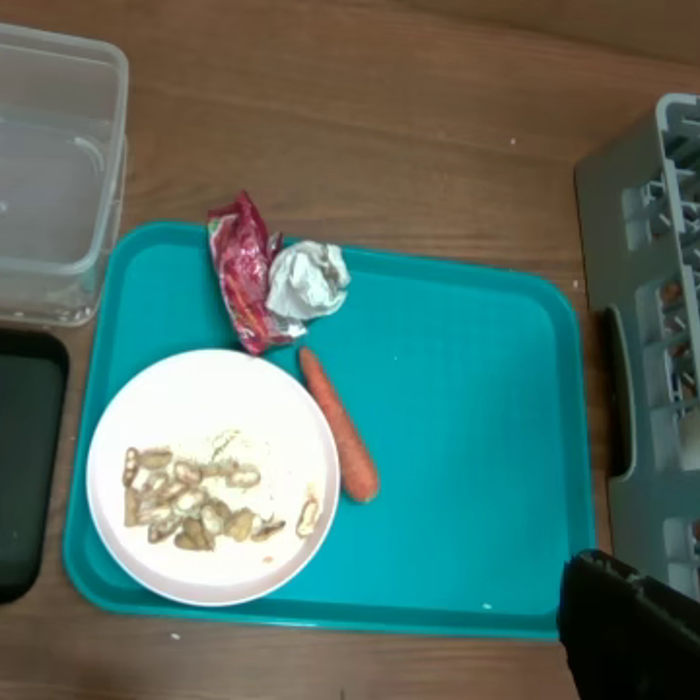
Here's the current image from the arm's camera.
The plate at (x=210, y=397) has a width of 0.186 m.
